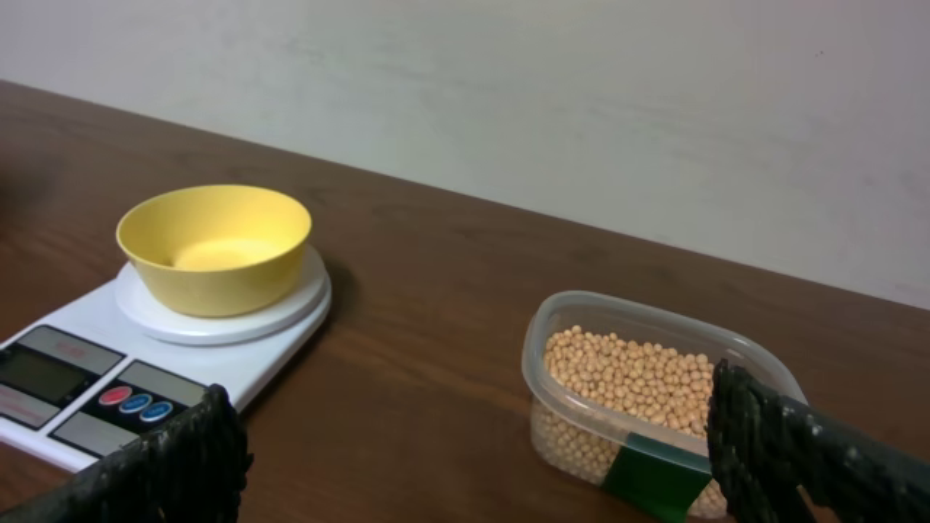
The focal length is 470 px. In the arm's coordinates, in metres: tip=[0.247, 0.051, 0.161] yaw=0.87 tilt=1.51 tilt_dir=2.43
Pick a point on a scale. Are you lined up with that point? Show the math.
Scale: pixel (86, 385)
Spot straight below the gripper: below the picture
Gap right in the picture ≈ -0.196 m
Gap up in the picture ≈ 0.136 m
Picture right, in the arm's axes = (cos(yaw), sin(yaw)) = (cos(0.87), sin(0.87)) = (0.645, 0.764)
Picture up, in the arm's axes = (-sin(yaw), cos(yaw)) = (-0.764, 0.645)
Move = gap right × picture right + gap up × picture up = -0.196 × (0.645, 0.764) + 0.136 × (-0.764, 0.645) = (-0.230, -0.062) m
Goal = tip + move = (0.247, 0.051) + (-0.230, -0.062) = (0.017, -0.011) m
Length of the move = √((-0.230)² + (-0.062)²) = 0.238 m
Lined up (within 0.02 m)? 0.238 ≥ 0.02, so no
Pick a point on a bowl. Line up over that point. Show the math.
Bowl: pixel (212, 249)
Spot straight below the gripper: below the picture
Gap right in the picture ≈ -0.177 m
Gap up in the picture ≈ 0.256 m
Picture right, in the arm's axes = (cos(yaw), sin(yaw)) = (cos(0.87), sin(0.87)) = (0.645, 0.764)
Picture up, in the arm's axes = (-sin(yaw), cos(yaw)) = (-0.764, 0.645)
Move = gap right × picture right + gap up × picture up = -0.177 × (0.645, 0.764) + 0.256 × (-0.764, 0.645) = (-0.310, 0.030) m
Goal = tip + move = (0.247, 0.051) + (-0.310, 0.030) = (-0.063, 0.081) m
Length of the move = √((-0.310)² + 0.030²) = 0.311 m
Lined up to begin with (within 0.02 m)? 0.311 ≥ 0.02, so no
